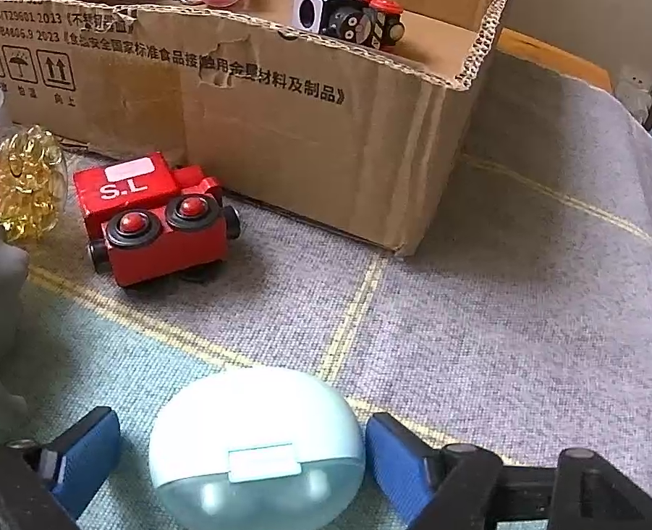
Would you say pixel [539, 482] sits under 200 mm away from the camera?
Yes
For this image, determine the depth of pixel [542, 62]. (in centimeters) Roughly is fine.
It's 37 cm away.
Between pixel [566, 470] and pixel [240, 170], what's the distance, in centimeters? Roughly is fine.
Somewhere around 16 cm.
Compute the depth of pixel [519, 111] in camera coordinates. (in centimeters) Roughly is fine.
Pixel [519, 111] sits about 31 cm away.
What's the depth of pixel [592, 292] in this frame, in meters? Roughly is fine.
Depth: 0.22 m.
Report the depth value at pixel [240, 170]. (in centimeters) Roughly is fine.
Looks like 20 cm.
